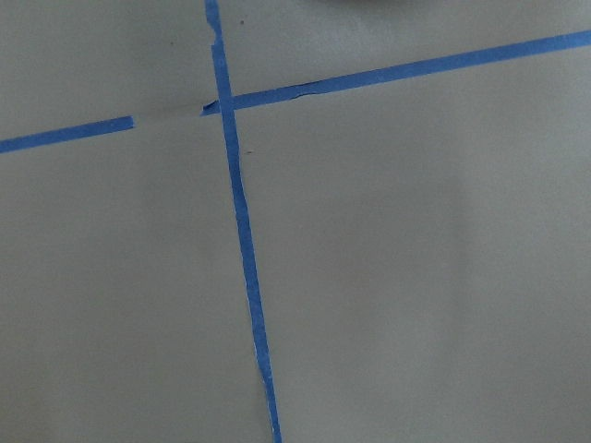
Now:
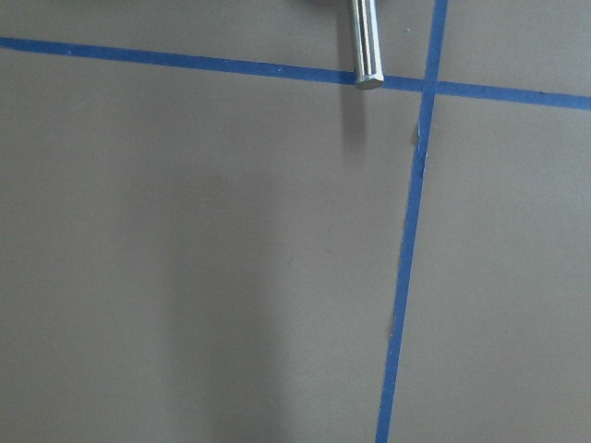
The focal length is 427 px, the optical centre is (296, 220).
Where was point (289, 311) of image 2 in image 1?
out of view
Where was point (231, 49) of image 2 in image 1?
[563, 23]
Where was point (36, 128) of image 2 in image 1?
[360, 172]
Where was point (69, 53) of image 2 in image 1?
[380, 79]
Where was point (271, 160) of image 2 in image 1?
out of view
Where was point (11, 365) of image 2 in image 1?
out of view
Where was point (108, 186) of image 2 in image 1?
[460, 214]
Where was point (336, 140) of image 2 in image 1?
out of view
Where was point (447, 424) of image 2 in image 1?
out of view
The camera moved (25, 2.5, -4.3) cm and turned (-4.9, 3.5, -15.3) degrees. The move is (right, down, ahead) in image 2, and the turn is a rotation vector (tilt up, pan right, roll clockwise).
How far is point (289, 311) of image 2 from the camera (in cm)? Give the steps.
In image 1: out of view, so can't triangulate
Depth by eye ≈ 35.0 cm
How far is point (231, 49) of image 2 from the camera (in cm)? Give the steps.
In image 1: (563, 23)
Lens distortion: small
Corrected for the turn = (563, 23) rotated by (4.9, -3.5, 15.3) degrees = (583, 61)
Parallax in x = 583 - 231 = 352 px
Pixels from centre = 583 - 296 = 287 px
Depth = (focal length × move right - pixels from centre × move ahead) / parallax = (427 × 25 - 287 × (-4.3)) / 352 = (10675 - (-1234.1)) / 352 = 11909.1 / 352 = 33.8 cm
